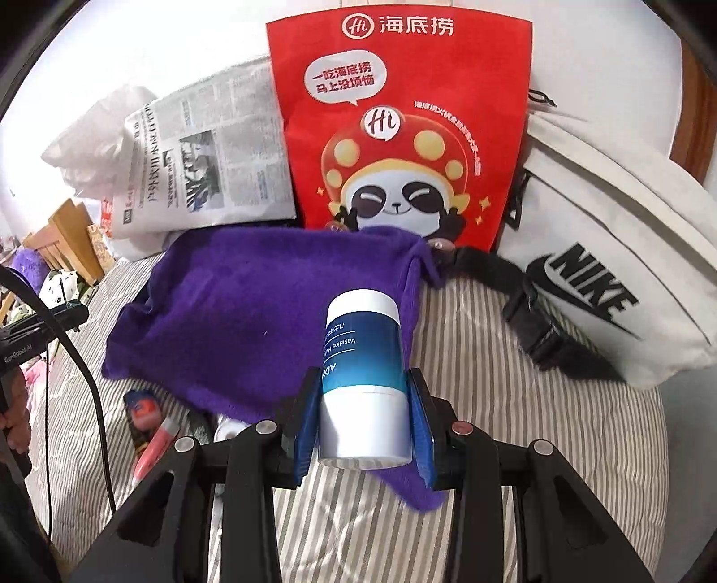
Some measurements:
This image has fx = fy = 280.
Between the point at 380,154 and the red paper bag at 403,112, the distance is two inches.
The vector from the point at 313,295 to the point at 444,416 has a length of nine inches.
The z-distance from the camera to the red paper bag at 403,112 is eight inches.
